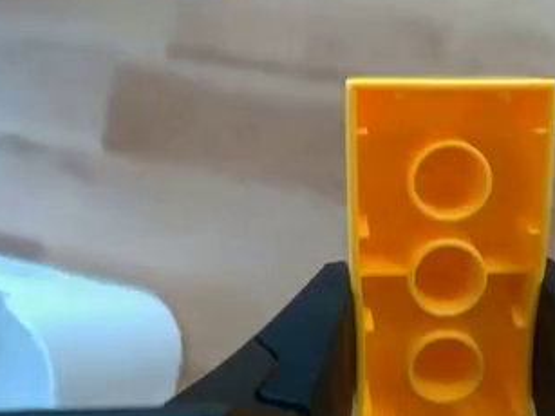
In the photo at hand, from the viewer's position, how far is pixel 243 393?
63 mm

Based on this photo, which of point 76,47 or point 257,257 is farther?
point 76,47

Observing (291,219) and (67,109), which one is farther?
(67,109)

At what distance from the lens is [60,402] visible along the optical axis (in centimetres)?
18.0

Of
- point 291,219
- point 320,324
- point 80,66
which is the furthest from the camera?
point 80,66

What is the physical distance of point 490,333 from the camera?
91 millimetres

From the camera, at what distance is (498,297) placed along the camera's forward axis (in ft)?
0.29

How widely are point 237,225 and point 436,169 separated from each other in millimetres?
162

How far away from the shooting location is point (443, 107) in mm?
86

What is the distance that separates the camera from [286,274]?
0.777 feet

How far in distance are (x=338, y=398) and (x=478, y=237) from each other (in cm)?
3.2

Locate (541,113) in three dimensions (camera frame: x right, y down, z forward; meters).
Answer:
(0.040, -0.014, 0.083)

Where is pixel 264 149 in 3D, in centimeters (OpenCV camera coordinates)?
(-0.4, -2.4, 24.2)

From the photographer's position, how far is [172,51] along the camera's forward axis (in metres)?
0.26

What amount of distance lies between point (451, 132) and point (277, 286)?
160 mm

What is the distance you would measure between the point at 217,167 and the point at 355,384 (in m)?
0.16

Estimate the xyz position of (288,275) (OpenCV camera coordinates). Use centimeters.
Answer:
(0.5, 2.7, 23.6)

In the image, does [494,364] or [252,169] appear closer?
[494,364]

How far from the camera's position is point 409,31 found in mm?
222

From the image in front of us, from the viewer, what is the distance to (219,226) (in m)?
0.25

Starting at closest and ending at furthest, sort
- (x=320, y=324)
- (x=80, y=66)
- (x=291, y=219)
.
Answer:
(x=320, y=324)
(x=291, y=219)
(x=80, y=66)

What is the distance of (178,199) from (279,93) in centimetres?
6.2
